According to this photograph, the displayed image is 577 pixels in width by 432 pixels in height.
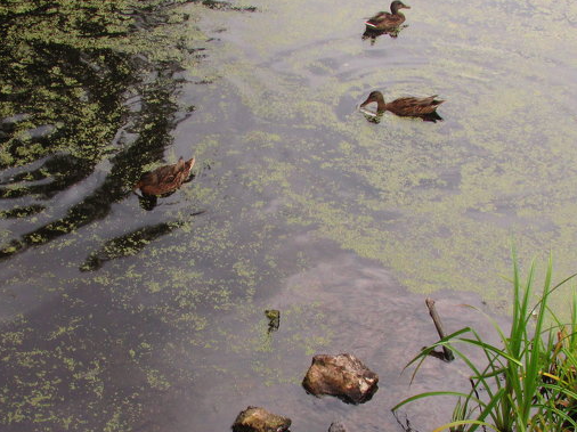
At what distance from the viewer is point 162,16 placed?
5581 millimetres

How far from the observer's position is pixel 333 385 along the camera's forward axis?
3186 millimetres

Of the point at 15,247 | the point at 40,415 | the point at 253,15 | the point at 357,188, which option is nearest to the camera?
the point at 40,415

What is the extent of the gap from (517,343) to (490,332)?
686mm

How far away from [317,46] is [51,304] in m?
2.96

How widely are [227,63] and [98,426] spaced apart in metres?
2.91

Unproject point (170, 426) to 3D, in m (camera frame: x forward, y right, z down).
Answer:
(2.96, -0.42, 0.75)

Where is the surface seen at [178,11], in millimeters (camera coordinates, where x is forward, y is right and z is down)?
(5681, -739, -1359)

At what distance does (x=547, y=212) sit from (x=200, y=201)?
1748 mm

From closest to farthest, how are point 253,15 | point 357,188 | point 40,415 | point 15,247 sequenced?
point 40,415
point 15,247
point 357,188
point 253,15

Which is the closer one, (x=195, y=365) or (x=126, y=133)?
(x=195, y=365)

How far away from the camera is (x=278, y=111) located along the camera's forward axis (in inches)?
194

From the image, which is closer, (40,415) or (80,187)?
(40,415)

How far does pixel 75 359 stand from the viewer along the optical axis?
3.19 m

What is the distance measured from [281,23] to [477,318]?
2913 millimetres

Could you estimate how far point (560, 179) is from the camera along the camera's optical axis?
4650 mm

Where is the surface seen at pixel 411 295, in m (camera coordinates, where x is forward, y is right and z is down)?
(3.77, 0.54, 0.35)

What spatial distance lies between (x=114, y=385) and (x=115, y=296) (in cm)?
51

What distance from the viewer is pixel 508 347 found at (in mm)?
2919

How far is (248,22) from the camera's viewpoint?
227 inches

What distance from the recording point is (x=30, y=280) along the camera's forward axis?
3.51 metres

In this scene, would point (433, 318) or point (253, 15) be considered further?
point (253, 15)

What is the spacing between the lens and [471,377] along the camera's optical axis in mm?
3010
